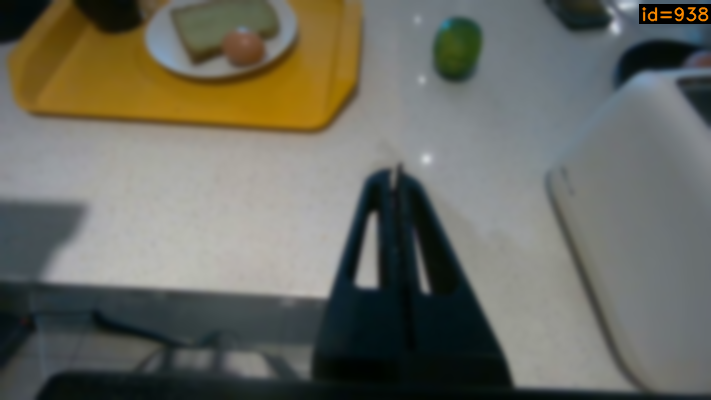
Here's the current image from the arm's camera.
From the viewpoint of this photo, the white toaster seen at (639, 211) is 0.264 m away.
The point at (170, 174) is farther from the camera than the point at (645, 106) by 0.150 m.
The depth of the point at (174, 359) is 0.863 m.
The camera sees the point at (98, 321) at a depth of 1.096 m.
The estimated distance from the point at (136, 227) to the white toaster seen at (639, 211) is 0.451 m.
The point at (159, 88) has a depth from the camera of 0.457 m.
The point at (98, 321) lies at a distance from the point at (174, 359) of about 0.426 m.
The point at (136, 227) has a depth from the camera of 0.369 m.
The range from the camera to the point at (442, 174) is 0.390 m.
